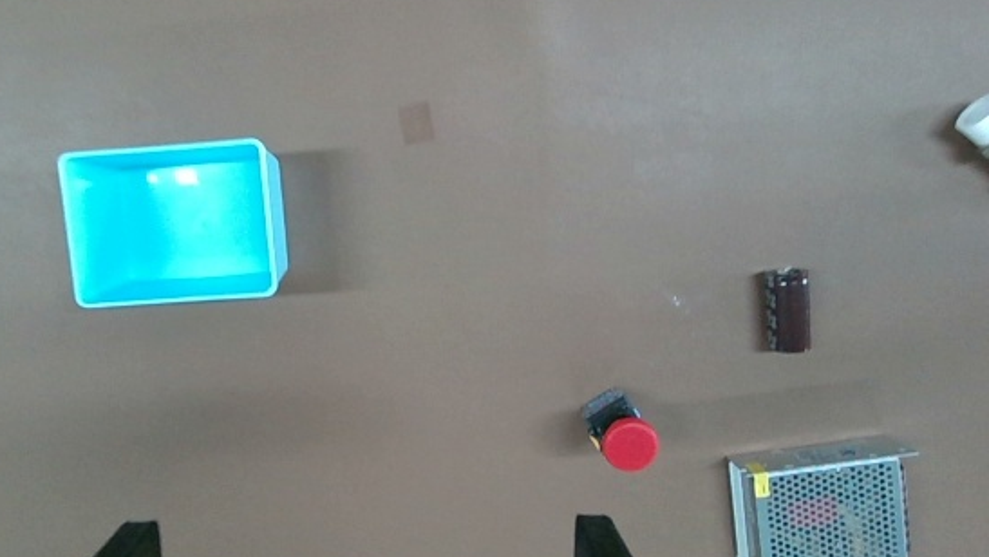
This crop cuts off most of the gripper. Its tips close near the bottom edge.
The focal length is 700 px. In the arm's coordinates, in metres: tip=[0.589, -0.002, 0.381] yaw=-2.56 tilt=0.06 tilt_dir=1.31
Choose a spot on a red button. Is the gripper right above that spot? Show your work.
Red button: pixel (630, 447)
Spot straight below the gripper: (425, 286)
Gap right in the image ≈ 0.141 m
Gap up in the image ≈ -0.102 m
Image right, in the arm's axes = (cos(yaw), sin(yaw)) = (cos(-2.56), sin(-2.56)) = (-0.836, -0.549)
Image up, in the arm's axes = (-sin(yaw), cos(yaw)) = (0.549, -0.836)
Move = gap right × image right + gap up × image up = 0.141 × (-0.836, -0.549) + (-0.102) × (0.549, -0.836) = (-0.174, 0.008) m
Goal = tip + move = (0.589, -0.002) + (-0.174, 0.008) = (0.415, 0.006) m
Length of the move = √((-0.174)² + 0.008²) = 0.174 m
Lined up (within 0.02 m)? 0.174 ≥ 0.02, so no
